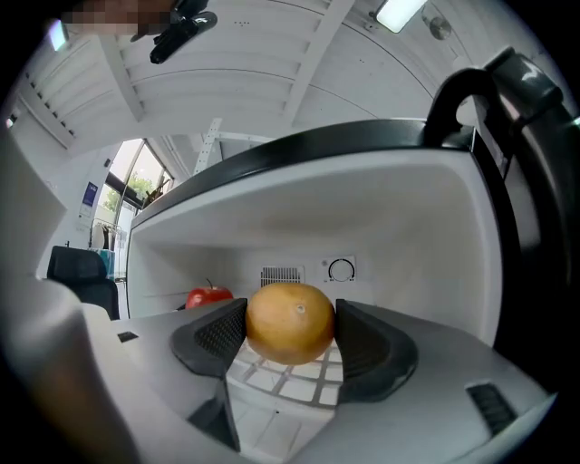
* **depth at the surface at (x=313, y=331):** 7cm
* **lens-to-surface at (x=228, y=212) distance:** 9cm
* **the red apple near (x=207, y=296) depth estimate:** 17cm
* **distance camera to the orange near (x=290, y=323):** 7cm
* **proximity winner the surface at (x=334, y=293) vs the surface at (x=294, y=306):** the surface at (x=294, y=306)
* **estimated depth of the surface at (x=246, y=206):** 8cm
